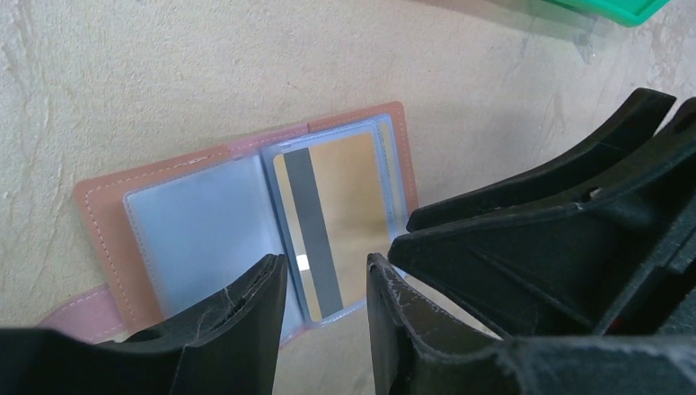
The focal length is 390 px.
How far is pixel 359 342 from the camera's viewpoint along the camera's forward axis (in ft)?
0.743

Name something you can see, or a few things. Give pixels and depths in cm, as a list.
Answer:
- gold credit card (347,206): 20.2 cm

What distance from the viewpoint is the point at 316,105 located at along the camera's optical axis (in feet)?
0.626

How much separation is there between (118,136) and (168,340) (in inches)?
4.32

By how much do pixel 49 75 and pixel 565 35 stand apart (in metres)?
0.331

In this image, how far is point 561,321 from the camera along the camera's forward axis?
14.4cm

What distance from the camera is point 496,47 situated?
257 mm

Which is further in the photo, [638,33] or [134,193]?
[638,33]

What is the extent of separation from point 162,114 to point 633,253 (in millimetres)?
178

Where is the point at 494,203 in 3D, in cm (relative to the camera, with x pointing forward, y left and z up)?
(18.2, -6.9, -0.3)

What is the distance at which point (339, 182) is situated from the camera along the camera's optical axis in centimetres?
19.7

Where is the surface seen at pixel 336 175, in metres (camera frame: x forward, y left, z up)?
(0.196, 0.006, 0.011)

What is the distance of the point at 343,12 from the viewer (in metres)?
0.192

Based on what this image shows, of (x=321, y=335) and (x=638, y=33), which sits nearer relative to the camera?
(x=321, y=335)

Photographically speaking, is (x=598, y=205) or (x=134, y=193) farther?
(x=134, y=193)

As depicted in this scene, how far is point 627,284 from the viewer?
0.404 feet

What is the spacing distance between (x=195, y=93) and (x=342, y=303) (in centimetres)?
12.7

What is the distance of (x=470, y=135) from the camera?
0.254m
